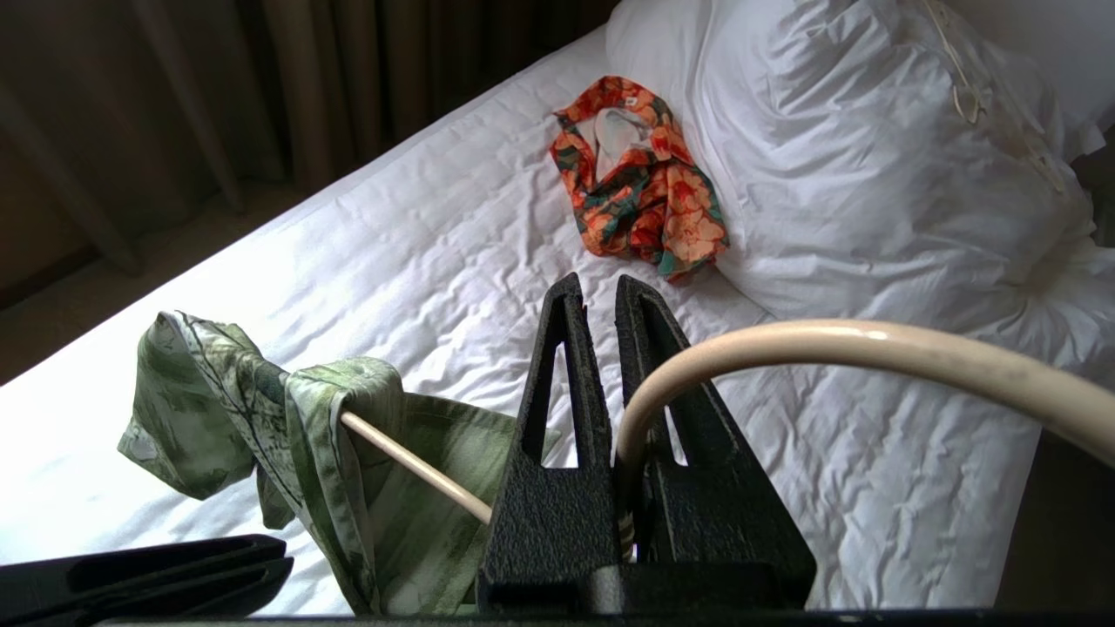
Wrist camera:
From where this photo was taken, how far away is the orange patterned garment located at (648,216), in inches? 36.3 inches
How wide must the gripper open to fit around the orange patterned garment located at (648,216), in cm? 22.5 centimetres
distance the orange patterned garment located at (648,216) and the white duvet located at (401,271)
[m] 0.408 metres
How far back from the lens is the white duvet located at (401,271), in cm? 87.9 centimetres
